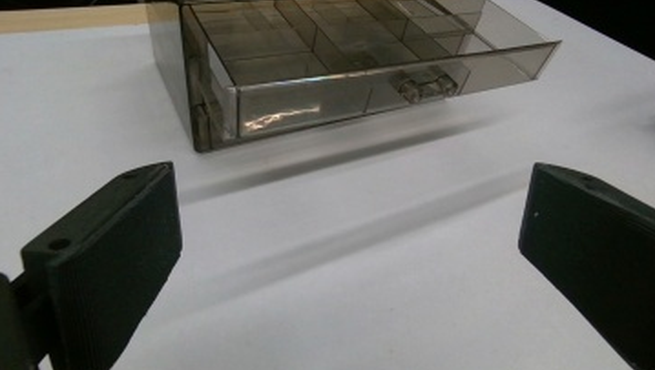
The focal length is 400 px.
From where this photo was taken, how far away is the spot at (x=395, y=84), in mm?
About 215 mm from the camera.
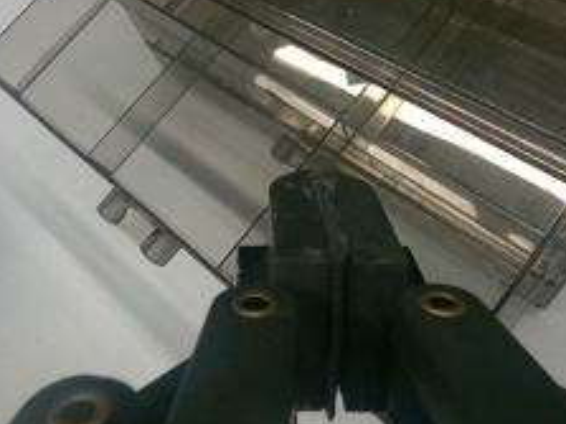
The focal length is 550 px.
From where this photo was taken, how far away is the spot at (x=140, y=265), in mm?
About 281 mm from the camera.
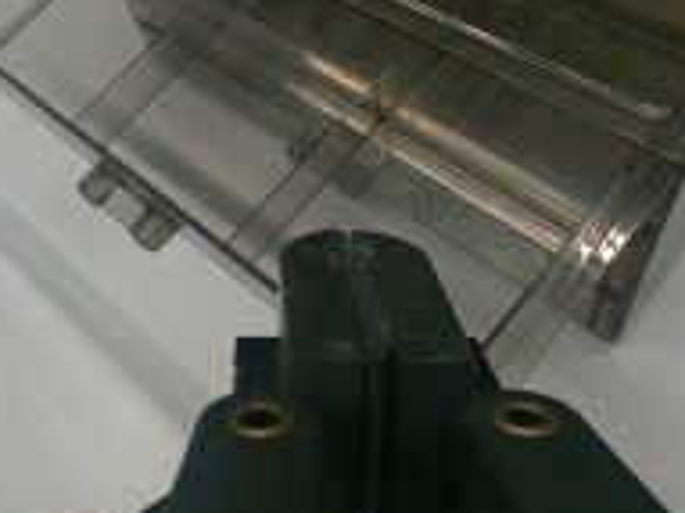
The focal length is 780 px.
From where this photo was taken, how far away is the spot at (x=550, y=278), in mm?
About 176 mm from the camera.
